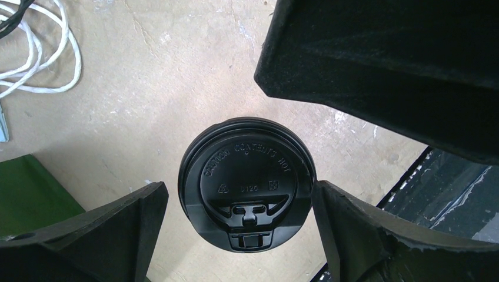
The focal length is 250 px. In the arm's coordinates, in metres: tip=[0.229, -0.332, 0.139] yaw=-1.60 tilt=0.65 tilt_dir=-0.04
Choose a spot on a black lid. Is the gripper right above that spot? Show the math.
Black lid: pixel (246, 174)
Going straight down, the gripper lands at: (240, 183)
Gap right in the picture ≈ 0.004 m
Gap up in the picture ≈ 0.005 m
Picture right, in the arm's axes = (cos(yaw), sin(yaw)) = (cos(-1.60), sin(-1.60)) = (-0.029, -1.000)
Picture up, in the arm's axes = (-sin(yaw), cos(yaw)) = (1.000, -0.029)
Move = gap right × picture right + gap up × picture up = 0.004 × (-0.029, -1.000) + 0.005 × (1.000, -0.029) = (0.005, -0.004) m
New position = tip + move = (0.229, -0.332) + (0.005, -0.004) = (0.234, -0.336) m
Distance to move = √(0.005² + (-0.004)²) = 0.006 m
Lined up (within 0.02 m)? 0.006 < 0.02, so yes
